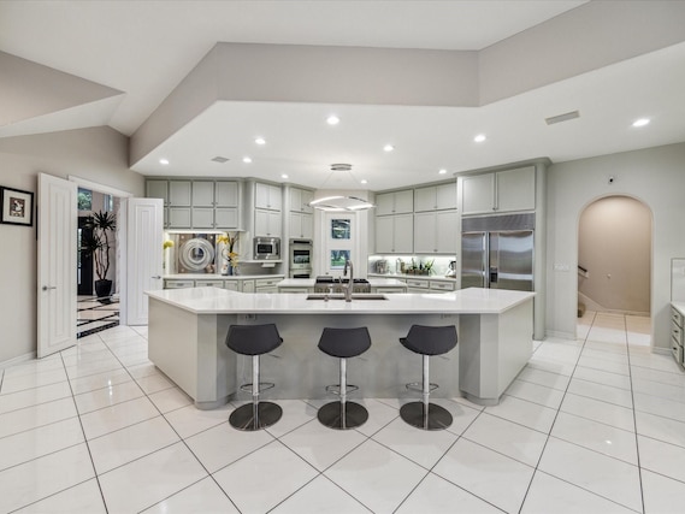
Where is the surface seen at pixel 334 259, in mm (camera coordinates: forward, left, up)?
(6867, 196, -56)

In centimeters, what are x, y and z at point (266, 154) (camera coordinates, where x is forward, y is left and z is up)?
(441, 110, 148)

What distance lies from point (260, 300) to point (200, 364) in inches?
27.9

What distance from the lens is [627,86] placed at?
2.59 meters

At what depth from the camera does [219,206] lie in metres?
5.78

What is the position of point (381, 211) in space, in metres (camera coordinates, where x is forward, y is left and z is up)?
(6.93, -0.87, 1.04)

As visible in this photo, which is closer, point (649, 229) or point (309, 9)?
point (309, 9)

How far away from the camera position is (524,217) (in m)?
4.76

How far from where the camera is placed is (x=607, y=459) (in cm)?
198

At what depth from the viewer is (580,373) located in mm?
3400

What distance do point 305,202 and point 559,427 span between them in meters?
5.51

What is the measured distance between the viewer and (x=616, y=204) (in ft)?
22.3

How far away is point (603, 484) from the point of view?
5.79ft

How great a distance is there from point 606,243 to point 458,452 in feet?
24.1

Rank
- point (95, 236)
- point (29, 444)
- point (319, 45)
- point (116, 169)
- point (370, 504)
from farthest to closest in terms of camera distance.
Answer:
point (95, 236) > point (116, 169) > point (319, 45) > point (29, 444) > point (370, 504)

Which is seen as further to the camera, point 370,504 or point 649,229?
point 649,229

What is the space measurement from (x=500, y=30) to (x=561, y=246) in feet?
11.4

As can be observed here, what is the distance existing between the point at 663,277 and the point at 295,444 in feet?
16.6

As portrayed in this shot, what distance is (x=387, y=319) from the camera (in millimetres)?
2735

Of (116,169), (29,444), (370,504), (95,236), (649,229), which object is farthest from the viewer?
(95,236)

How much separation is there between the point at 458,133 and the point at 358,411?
314cm

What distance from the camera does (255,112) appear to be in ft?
9.93

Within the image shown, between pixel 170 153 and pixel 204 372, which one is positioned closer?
pixel 204 372
